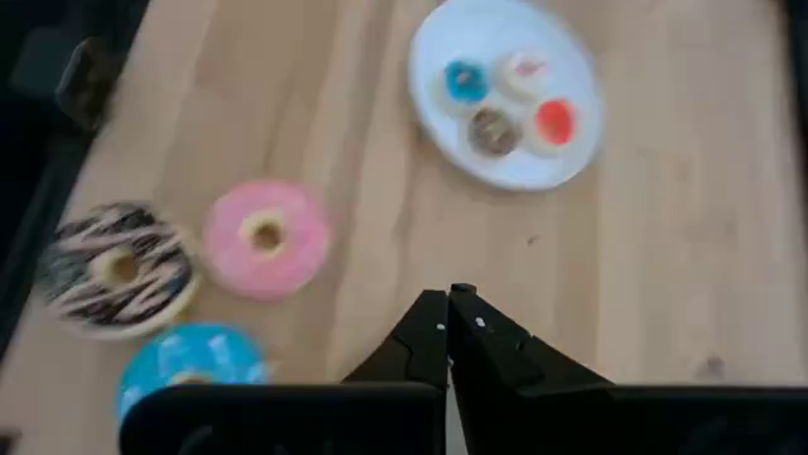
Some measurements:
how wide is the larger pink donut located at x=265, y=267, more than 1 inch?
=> Yes.
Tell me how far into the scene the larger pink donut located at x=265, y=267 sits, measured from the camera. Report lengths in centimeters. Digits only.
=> 28
